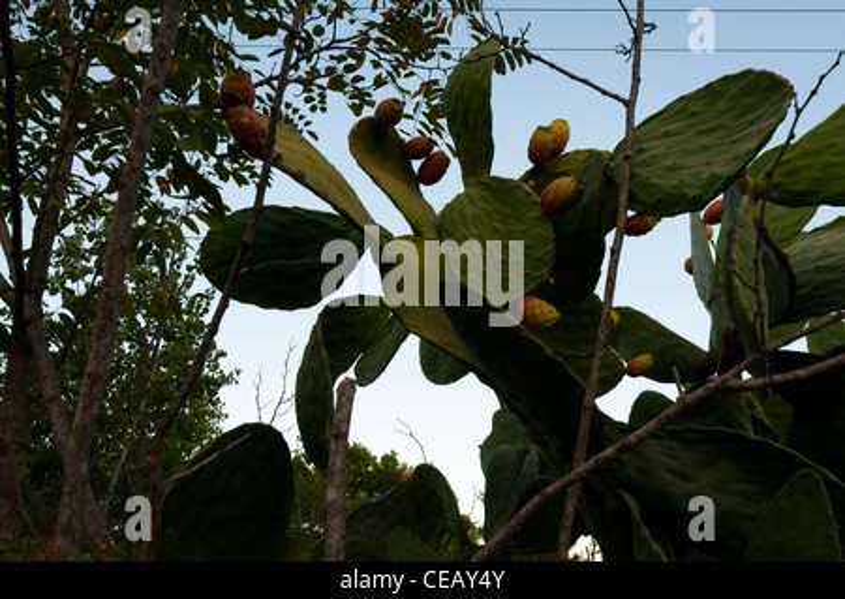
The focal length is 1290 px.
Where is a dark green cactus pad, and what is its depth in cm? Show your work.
Pixel: (703, 141)
Opposite edges: (629, 198), (785, 79)
Size in pixels = sqrt((785 - 629)**2 + (198 - 79)**2) = 196 px
Real size ~ 29.6 cm
Distance from the camera = focal length * real size / size in pixels = 1290 * 29.6 / 196 = 194.8 cm
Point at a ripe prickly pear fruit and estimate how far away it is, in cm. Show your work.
Pixel: (246, 130)
Opposite edges: (233, 107), (260, 156)
Size in pixels = sqrt((260 - 233)**2 + (156 - 107)**2) = 56 px
Real size ~ 8.5 cm
Distance from the camera = focal length * real size / size in pixels = 1290 * 8.5 / 56 = 195.8 cm
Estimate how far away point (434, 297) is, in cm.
173.8
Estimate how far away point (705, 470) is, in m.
1.682
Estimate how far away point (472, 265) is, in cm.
202.8
